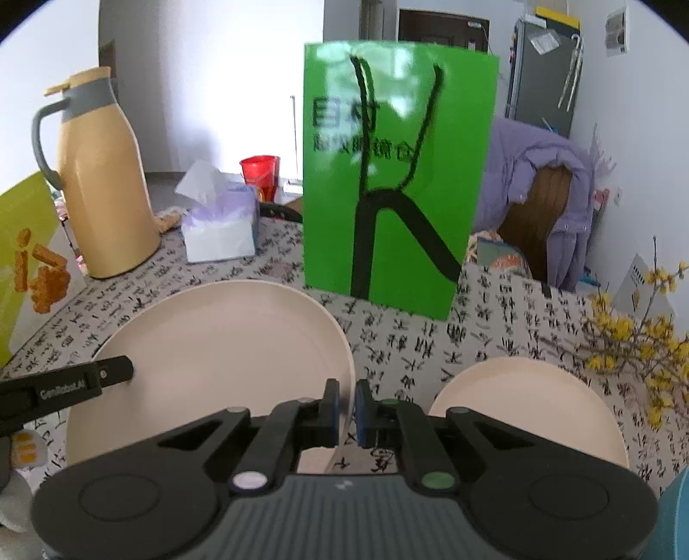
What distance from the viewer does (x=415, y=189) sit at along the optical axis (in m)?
0.278

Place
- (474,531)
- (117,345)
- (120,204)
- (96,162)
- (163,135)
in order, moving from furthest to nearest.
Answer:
(163,135) > (120,204) > (96,162) > (117,345) > (474,531)

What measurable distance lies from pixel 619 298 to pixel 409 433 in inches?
63.23

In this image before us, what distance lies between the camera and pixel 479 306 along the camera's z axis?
14.87 inches

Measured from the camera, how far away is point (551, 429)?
9.63 inches

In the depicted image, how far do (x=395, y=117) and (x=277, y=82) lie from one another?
2722 mm

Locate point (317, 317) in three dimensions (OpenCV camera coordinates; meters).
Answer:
(-0.017, 0.004, 0.196)

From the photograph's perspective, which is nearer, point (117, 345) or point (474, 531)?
point (474, 531)

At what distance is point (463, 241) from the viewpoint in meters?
0.292

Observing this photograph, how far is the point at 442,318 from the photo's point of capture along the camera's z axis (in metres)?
0.353

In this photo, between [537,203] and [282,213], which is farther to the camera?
[537,203]

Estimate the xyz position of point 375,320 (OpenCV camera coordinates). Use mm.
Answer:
(33, 11, 353)

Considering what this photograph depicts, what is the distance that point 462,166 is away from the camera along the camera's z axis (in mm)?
248

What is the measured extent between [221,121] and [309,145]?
3.097 metres

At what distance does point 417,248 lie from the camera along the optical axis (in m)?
0.315

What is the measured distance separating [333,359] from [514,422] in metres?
0.194

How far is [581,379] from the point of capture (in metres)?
0.286

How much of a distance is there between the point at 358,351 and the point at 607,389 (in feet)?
0.989

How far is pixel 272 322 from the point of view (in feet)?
0.720

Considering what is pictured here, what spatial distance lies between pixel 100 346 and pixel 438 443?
39.9 centimetres

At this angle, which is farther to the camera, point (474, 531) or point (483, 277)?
point (483, 277)

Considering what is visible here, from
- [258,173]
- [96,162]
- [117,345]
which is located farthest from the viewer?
[258,173]

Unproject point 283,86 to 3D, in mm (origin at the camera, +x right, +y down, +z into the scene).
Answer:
(-524, -1913, 2213)
